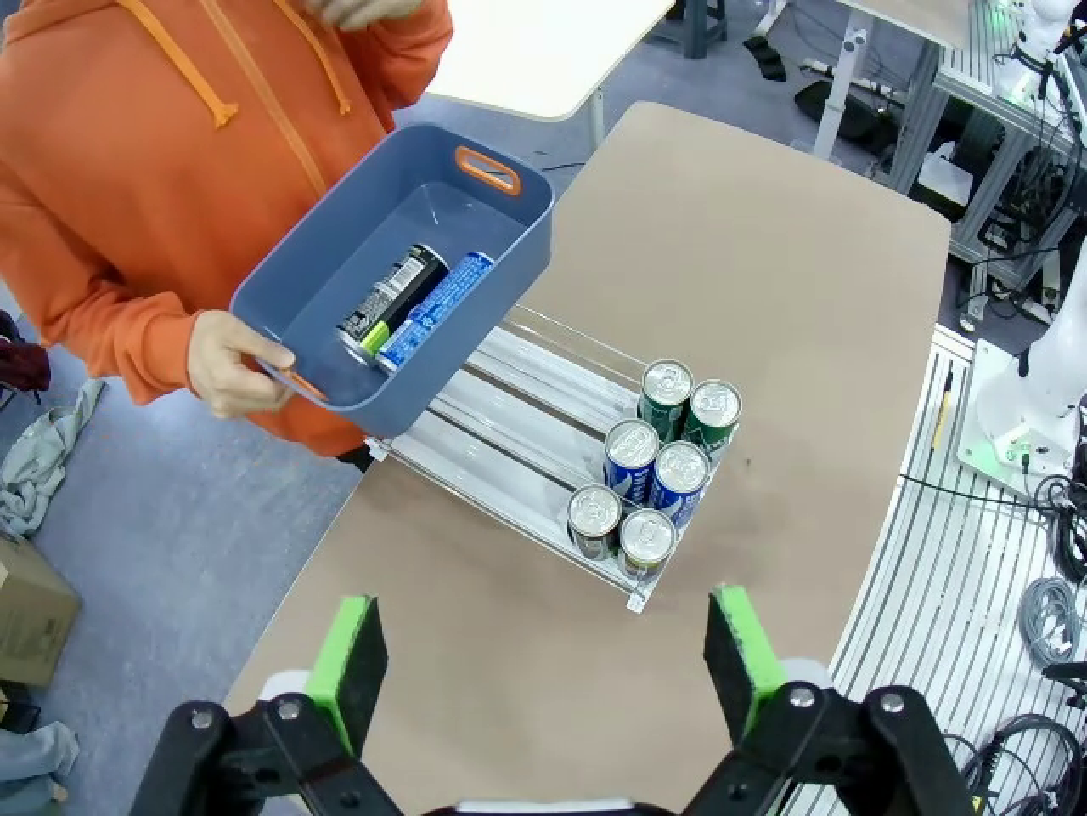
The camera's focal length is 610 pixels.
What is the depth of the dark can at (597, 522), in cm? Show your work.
True size ≈ 4.8 cm
Endpoints: (568, 522), (619, 522)
Apparent size = 619 - 568 = 51 px
Depth = focal length · true size / apparent size = 610 · 4.8 / 51 = 57.4 cm
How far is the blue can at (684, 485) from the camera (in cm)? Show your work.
True size ≈ 4.9 cm
Endpoints: (654, 475), (702, 492)
Apparent size = √((702 - 654)² + (492 - 475)²) = 51 px
Depth = focal length · true size / apparent size = 610 · 4.9 / 51 = 58.6 cm
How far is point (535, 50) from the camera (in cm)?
110.5
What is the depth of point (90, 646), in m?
1.515
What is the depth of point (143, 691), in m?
1.452
